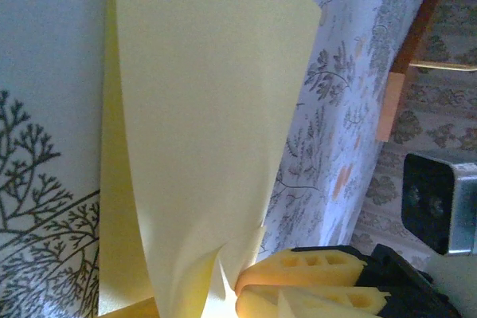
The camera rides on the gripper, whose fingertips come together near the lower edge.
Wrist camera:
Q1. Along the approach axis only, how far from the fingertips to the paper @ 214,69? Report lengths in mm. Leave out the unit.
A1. 25

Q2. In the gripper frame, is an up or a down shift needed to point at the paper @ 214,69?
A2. up

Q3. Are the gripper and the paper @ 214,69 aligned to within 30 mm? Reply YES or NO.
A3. NO

